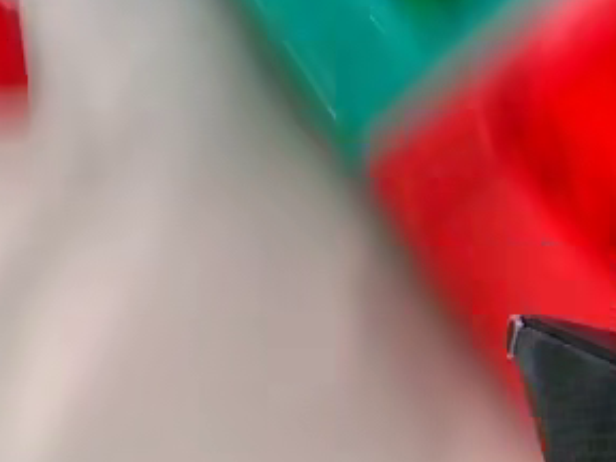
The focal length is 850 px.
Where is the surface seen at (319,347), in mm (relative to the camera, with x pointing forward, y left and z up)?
(194, -2, -27)

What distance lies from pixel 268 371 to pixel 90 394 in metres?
0.040

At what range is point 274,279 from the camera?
0.667 ft

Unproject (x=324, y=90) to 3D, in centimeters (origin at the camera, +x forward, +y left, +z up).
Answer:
(21.8, -0.3, 3.5)

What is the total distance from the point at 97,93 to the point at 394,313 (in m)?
0.103

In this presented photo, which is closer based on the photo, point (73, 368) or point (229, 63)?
point (73, 368)

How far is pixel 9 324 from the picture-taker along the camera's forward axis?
0.182m

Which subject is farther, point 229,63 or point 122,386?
point 229,63

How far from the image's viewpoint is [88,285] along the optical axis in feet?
0.634

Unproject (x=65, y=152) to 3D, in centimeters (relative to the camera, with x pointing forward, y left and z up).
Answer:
(21.8, 6.4, 2.1)

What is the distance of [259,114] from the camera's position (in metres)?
0.238

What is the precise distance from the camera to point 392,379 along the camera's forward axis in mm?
191

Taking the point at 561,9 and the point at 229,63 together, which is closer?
the point at 561,9

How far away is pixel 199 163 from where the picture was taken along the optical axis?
0.733 feet

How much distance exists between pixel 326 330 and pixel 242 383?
24 mm

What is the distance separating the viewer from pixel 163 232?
0.207 m

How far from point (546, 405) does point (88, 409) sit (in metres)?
0.104

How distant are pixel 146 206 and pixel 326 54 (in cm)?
5.9

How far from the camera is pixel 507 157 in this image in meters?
0.179

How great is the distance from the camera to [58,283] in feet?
0.631
